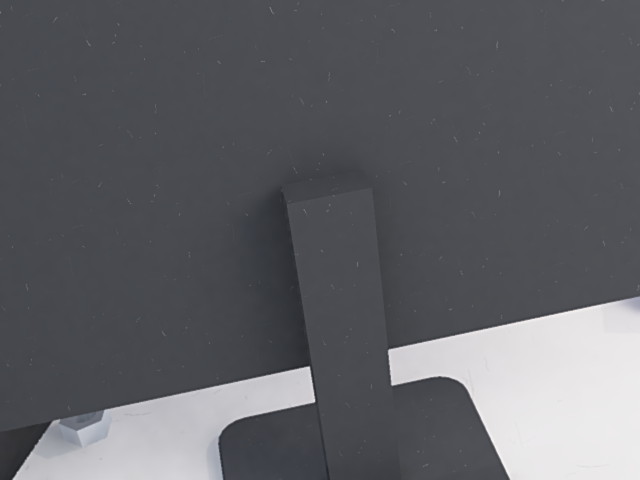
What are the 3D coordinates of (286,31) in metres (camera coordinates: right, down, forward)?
(-0.020, -0.124, 0.575)

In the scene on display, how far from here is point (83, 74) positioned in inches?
22.29

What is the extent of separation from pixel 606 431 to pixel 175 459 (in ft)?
1.181

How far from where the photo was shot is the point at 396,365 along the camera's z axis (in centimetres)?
89.1

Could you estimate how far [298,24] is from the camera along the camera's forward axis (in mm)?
574

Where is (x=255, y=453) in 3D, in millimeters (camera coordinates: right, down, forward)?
(-54, 177, 805)

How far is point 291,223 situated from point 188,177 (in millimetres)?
71

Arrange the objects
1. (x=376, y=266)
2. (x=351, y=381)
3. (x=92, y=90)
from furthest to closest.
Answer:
(x=351, y=381), (x=376, y=266), (x=92, y=90)

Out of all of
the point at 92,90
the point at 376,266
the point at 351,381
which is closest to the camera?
the point at 92,90

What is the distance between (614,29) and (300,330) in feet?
0.962

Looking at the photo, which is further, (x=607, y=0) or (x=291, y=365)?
(x=291, y=365)

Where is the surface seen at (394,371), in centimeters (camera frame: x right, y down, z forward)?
(6.8, 12.0, 88.5)

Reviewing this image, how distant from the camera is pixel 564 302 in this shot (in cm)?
72.6

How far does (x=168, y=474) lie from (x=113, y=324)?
0.203m

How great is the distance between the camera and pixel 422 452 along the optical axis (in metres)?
0.784

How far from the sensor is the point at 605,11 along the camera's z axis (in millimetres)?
607

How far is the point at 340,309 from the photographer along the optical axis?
65.7 cm

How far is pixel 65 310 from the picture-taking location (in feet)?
2.129

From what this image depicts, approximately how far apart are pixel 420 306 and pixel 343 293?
7.8 cm

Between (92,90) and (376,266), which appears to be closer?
(92,90)

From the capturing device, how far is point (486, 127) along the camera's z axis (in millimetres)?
635

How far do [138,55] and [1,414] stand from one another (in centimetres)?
28.6
